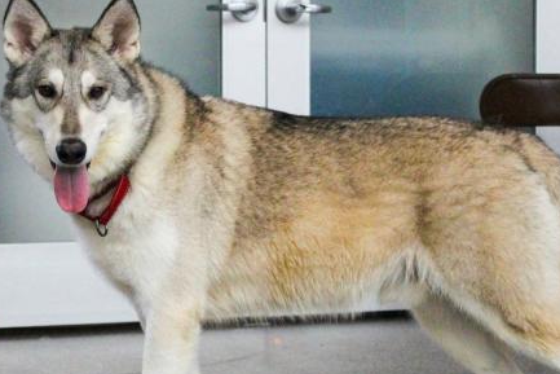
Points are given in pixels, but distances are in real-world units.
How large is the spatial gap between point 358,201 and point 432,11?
117 inches

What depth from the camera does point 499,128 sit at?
3846mm

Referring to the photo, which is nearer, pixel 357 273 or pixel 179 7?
pixel 357 273

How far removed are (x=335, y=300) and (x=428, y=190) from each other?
1.12 feet

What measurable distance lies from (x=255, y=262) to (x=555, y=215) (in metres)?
0.68

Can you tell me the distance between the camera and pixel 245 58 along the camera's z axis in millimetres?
6247

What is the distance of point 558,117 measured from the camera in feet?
21.0

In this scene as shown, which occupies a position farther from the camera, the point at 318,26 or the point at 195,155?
the point at 318,26

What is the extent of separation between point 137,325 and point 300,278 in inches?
105

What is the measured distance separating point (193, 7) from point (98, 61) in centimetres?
272

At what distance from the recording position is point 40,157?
3.60 meters

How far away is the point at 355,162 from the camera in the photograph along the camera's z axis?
378cm

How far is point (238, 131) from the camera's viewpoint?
3.83 m

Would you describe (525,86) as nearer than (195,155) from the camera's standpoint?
No

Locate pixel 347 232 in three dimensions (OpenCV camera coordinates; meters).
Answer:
(0.15, 0.10, 3.73)

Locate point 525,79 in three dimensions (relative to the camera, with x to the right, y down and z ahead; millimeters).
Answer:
(950, -415, 6387)

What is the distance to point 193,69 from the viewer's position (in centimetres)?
627

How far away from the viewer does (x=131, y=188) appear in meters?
3.57

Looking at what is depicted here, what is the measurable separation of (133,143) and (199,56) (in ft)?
8.83

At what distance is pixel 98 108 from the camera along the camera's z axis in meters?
3.52

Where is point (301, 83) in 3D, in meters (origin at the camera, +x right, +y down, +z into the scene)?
(0.08, -0.40, 6.33)
